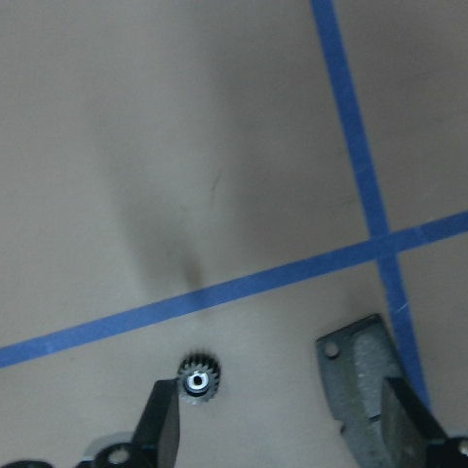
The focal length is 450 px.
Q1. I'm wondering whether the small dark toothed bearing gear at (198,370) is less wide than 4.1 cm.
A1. Yes

